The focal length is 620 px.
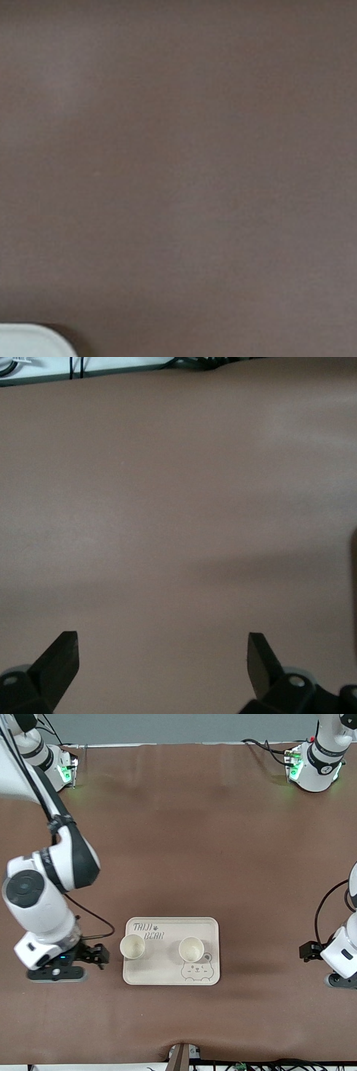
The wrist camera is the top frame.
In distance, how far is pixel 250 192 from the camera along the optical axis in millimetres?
373

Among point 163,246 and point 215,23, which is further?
point 215,23

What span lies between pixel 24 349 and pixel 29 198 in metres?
0.091

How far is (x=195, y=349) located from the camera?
357 millimetres

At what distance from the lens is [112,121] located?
1.277ft

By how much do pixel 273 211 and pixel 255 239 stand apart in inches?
0.80

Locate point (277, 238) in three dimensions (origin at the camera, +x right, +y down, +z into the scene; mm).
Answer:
(60, 36, 367)

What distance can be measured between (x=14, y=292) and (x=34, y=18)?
0.175 m

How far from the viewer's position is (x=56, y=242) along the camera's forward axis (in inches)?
14.83

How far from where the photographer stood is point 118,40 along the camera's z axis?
399mm

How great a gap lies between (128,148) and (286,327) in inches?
5.68

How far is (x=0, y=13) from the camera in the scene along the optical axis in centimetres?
40.9

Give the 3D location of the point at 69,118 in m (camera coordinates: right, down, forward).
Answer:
(-0.068, -0.037, 0.392)

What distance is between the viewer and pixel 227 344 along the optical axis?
0.356m

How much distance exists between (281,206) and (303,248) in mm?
28

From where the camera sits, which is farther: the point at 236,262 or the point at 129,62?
the point at 129,62

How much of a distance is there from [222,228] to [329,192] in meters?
0.068

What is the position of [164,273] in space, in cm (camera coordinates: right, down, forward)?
(-0.8, 5.7, 36.8)

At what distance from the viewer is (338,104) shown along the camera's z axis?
380mm

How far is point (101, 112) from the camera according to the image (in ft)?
1.282

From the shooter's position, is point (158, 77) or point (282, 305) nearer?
point (282, 305)
